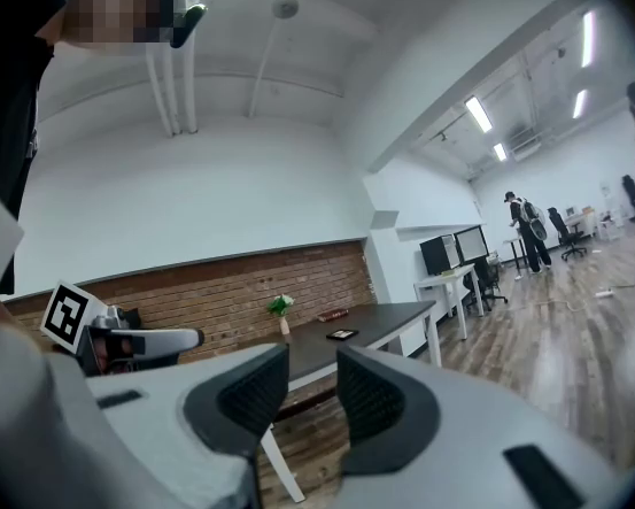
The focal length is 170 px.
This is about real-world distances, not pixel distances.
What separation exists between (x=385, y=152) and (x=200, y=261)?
196.6cm

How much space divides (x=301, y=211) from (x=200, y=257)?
93.4 centimetres

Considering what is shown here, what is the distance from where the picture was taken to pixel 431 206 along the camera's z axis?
8.908 ft

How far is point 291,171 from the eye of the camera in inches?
65.47

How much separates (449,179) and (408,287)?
3.800 metres

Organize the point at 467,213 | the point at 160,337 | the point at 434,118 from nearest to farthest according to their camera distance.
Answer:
the point at 160,337 → the point at 434,118 → the point at 467,213

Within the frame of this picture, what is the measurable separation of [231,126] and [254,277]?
1.633 m

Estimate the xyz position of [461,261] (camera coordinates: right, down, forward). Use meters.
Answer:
(2.095, 0.081, 2.129)

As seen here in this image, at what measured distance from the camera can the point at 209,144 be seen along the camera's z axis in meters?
1.371

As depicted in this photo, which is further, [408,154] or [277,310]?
[408,154]

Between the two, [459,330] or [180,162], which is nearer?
[180,162]

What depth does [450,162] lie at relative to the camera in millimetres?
3504

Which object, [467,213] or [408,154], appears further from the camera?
[467,213]

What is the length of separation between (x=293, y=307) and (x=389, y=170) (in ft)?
7.949

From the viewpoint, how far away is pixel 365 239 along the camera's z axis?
6.142 ft

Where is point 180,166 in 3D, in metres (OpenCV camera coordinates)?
(-1.199, -0.800, 1.204)

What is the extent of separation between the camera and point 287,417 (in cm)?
110.0

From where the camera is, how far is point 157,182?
1084 millimetres

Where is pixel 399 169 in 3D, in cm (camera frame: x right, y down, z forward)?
(135.2, -141.7, 259.5)

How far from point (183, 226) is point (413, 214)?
9.106 ft

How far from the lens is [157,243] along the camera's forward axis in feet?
3.267

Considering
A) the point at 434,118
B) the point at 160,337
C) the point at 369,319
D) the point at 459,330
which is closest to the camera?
the point at 160,337

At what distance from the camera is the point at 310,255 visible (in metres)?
1.644
